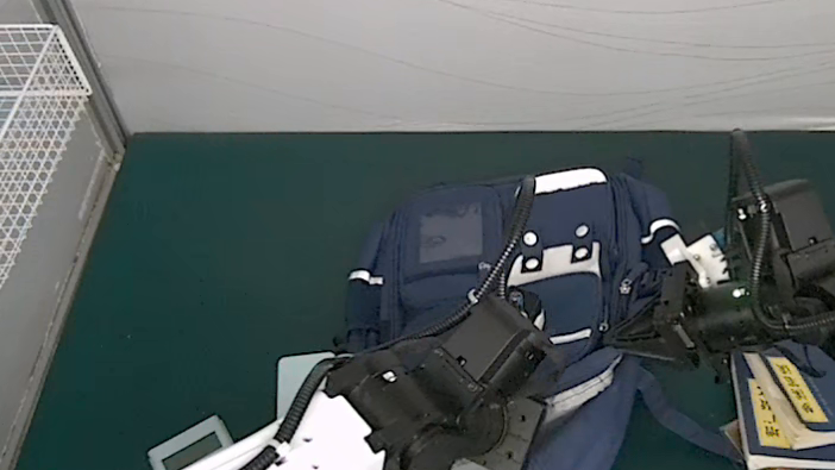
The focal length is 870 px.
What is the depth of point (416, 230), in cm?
107.4
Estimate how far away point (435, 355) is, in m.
0.616
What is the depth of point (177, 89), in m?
1.199
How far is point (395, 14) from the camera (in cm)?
110.0
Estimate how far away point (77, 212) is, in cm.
119.1
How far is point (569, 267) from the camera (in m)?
0.966
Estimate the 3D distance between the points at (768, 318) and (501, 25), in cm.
60.2
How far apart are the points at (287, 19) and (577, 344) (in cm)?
57.8
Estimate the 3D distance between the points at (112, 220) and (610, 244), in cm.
67.3
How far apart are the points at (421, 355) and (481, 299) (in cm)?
5.8
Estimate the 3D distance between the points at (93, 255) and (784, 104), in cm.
96.0
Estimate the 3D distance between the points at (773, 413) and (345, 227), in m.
0.555
